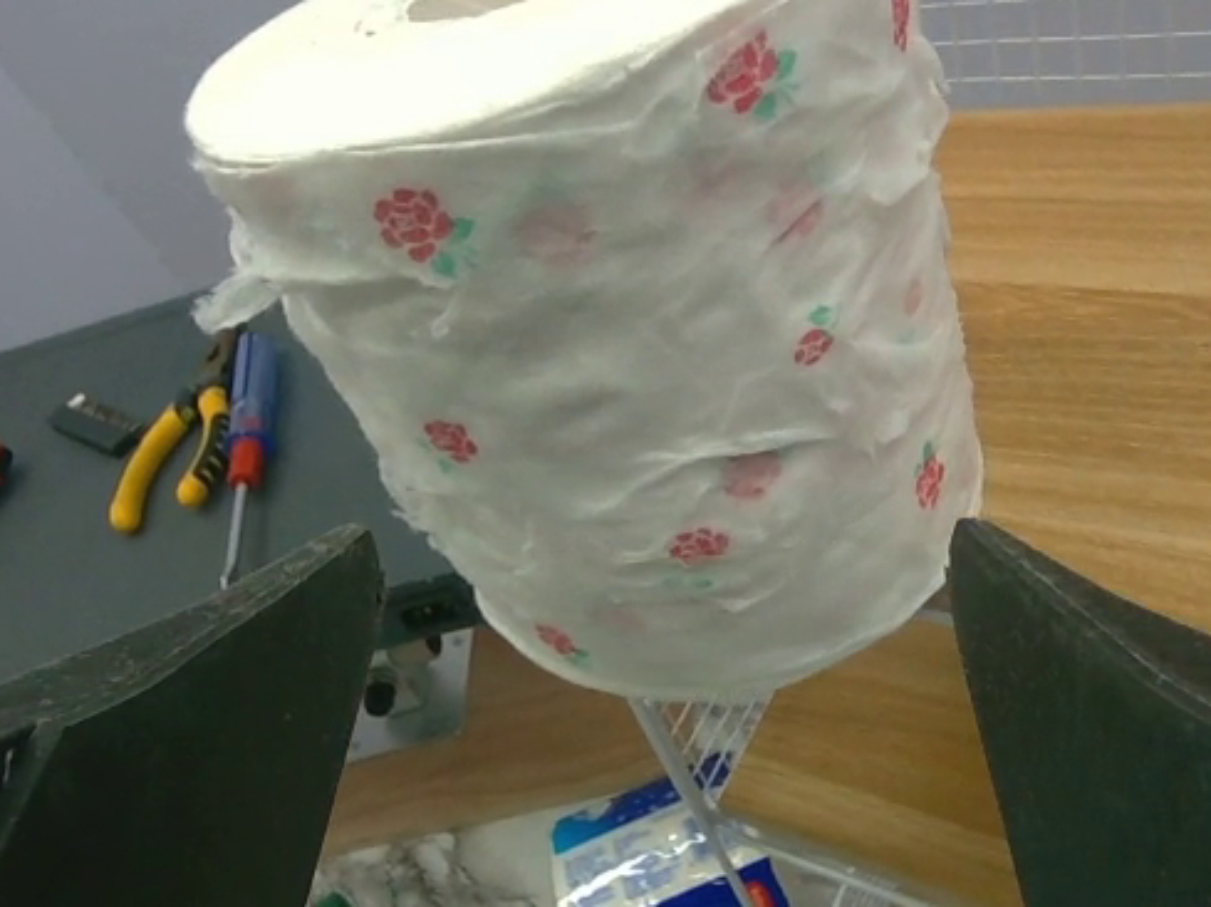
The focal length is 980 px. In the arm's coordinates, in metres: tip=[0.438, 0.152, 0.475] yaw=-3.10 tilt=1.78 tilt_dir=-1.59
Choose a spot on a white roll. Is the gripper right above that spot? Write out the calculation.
White roll: pixel (580, 187)
Going straight down, the gripper lands at: (660, 545)
Gap right in the picture ≈ 0.010 m (as if seen from straight overhead; perspective puts the point's pixel left of the landing spot)
Gap up in the picture ≈ -0.003 m
Picture right, in the arm's axes = (cos(yaw), sin(yaw)) = (cos(-3.10), sin(-3.10)) = (-0.999, -0.042)
Picture up, in the arm's axes = (-sin(yaw), cos(yaw)) = (0.042, -0.999)
Move = gap right * picture right + gap up * picture up = 0.010 * (-0.999, -0.042) + (-0.003) * (0.042, -0.999) = (-0.010, 0.003) m
Goal = tip + move = (0.438, 0.152) + (-0.010, 0.003) = (0.428, 0.155) m
Length of the move = sqrt((-0.010)^2 + 0.003^2) = 0.010 m
Lined up (within 0.02 m)? 0.010 < 0.02, so yes
